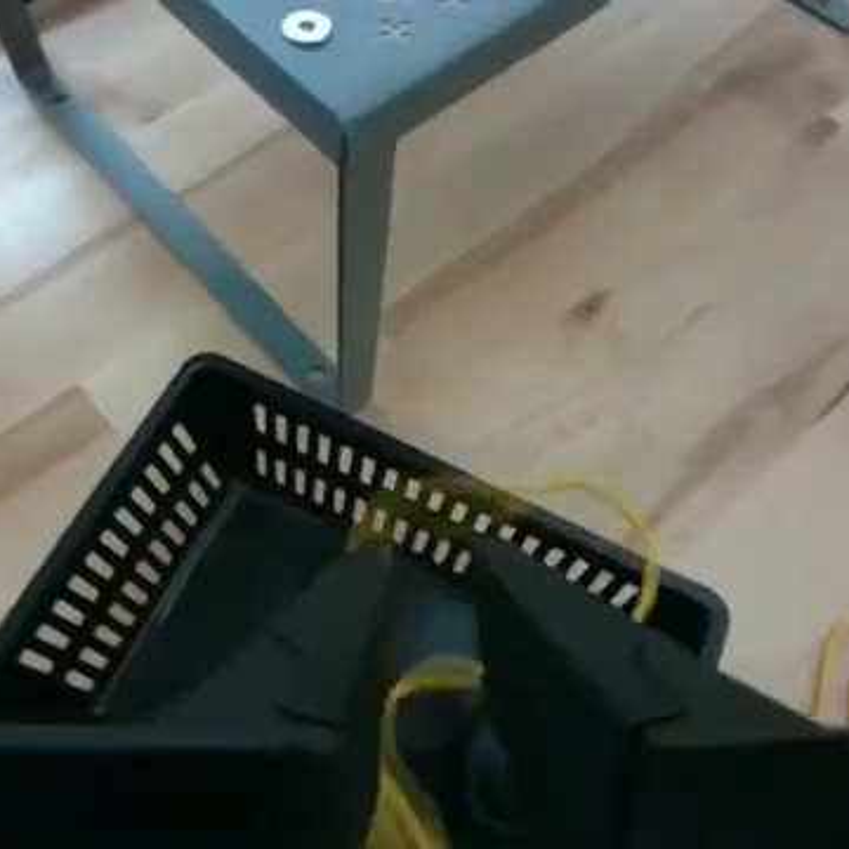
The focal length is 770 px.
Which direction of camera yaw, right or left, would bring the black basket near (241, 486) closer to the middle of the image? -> left
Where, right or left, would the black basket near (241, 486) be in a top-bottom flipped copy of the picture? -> left
